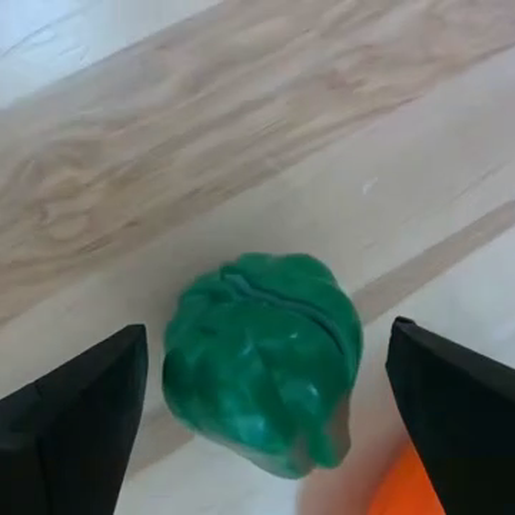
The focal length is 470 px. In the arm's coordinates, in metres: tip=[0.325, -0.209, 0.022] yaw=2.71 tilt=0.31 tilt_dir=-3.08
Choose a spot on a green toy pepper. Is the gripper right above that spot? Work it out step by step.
Green toy pepper: at (263, 338)
Spot straight below the gripper: (264, 343)
Offset right in the picture ≈ -0.005 m
Offset up in the picture ≈ 0.006 m
Picture right, in the arm's axes = (cos(yaw), sin(yaw)) = (cos(2.71), sin(2.71)) = (-0.908, 0.418)
Picture up, in the arm's axes = (-sin(yaw), cos(yaw)) = (-0.418, -0.908)
Move = offset right · picture right + offset up · picture up = -0.005 · (-0.908, 0.418) + 0.006 · (-0.418, -0.908) = (0.002, -0.008) m
Goal = tip + move = (0.325, -0.209) + (0.002, -0.008) = (0.327, -0.217) m
Length of the move = √(0.002² + (-0.008)²) = 0.008 m
Lined up (within 0.02 m)? 0.008 < 0.02, so yes
